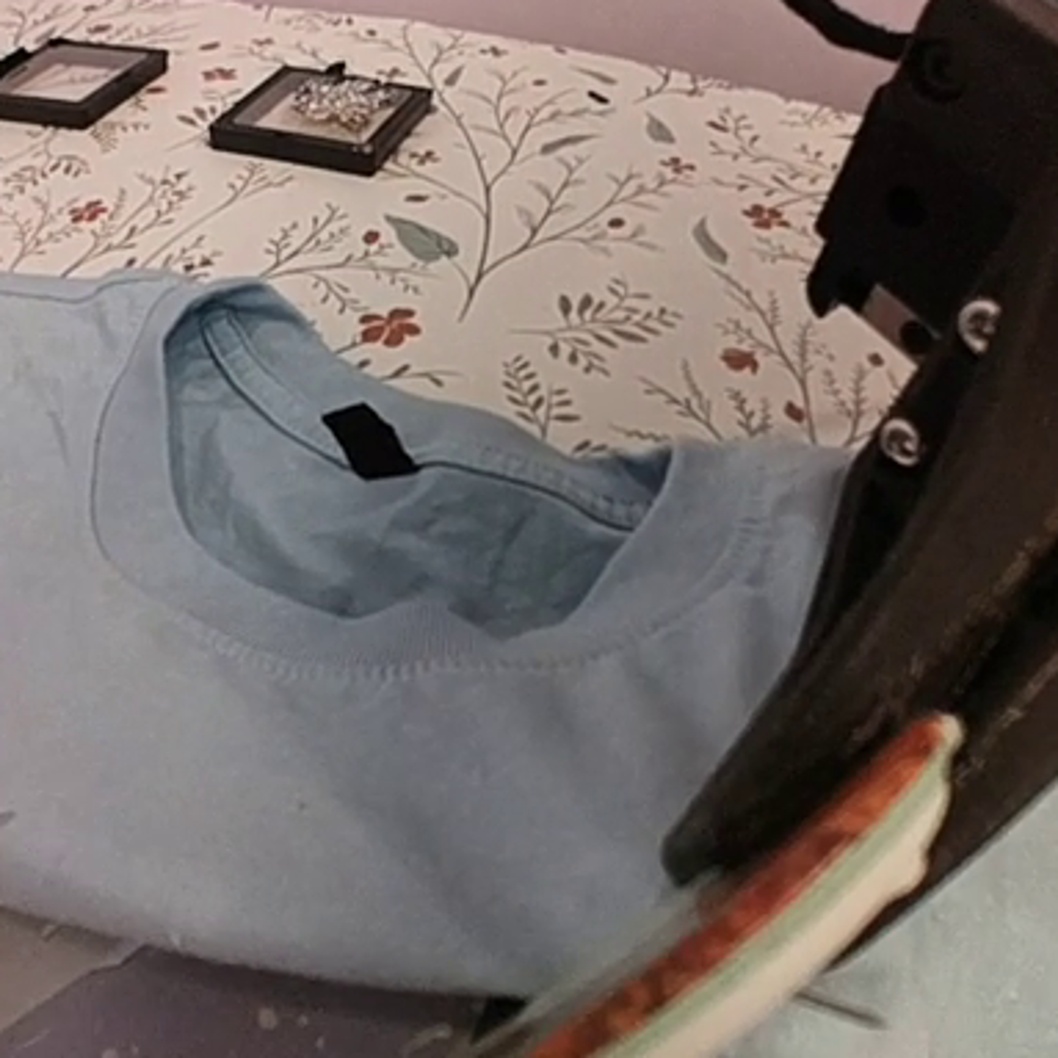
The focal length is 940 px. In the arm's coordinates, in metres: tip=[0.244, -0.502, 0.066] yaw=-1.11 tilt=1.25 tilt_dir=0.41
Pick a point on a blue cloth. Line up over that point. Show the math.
Blue cloth: at (56, 570)
Spot straight below the gripper: (575, 937)
Offset right in the picture ≈ -0.104 m
Offset up in the picture ≈ 0.084 m
Picture right, in the arm's axes = (cos(yaw), sin(yaw)) = (cos(-1.11), sin(-1.11)) = (0.445, -0.896)
Picture up, in the arm's axes = (-sin(yaw), cos(yaw)) = (0.896, 0.445)
Move = offset right × picture right + offset up × picture up = -0.104 × (0.445, -0.896) + 0.084 × (0.896, 0.445) = (0.029, 0.131) m
Goal = tip + move = (0.244, -0.502) + (0.029, 0.131) = (0.273, -0.371) m
Length of the move = √(0.029² + 0.131²) = 0.134 m
Lined up before moving (within 0.02 m)? 0.134 ≥ 0.02, so no
